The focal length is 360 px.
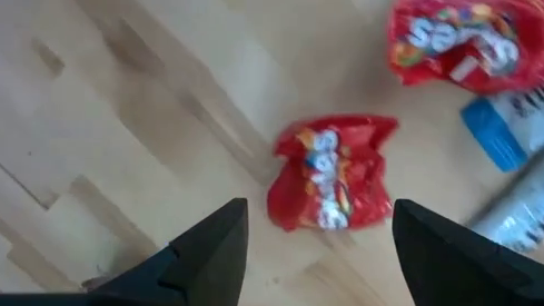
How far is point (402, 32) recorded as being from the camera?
5.66 inches

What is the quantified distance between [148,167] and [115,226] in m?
0.05

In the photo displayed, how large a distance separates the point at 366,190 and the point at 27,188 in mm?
210

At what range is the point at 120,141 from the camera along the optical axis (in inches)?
8.28

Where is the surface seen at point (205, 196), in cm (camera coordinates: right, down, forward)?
(-3.8, 2.5, 20.9)

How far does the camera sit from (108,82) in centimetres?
20.1

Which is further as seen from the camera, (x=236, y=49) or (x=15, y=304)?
(x=236, y=49)

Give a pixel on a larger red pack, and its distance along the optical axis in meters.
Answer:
(488, 27), 0.138 meters

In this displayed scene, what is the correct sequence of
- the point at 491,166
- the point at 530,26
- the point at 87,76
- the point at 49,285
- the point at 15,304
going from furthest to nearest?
1. the point at 49,285
2. the point at 87,76
3. the point at 491,166
4. the point at 530,26
5. the point at 15,304

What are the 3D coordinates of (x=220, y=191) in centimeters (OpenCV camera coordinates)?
(-2.8, 2.2, 20.6)

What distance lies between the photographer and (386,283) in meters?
0.20

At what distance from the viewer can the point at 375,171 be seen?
17.5 cm

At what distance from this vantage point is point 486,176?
6.69 inches

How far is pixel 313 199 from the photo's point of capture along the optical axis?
0.559 ft

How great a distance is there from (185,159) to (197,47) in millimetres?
61

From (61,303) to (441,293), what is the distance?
0.07m

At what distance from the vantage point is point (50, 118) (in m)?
0.22

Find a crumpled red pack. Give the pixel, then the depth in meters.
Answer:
(329,170), 0.162 meters

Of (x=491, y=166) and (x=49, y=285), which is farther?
(x=49, y=285)
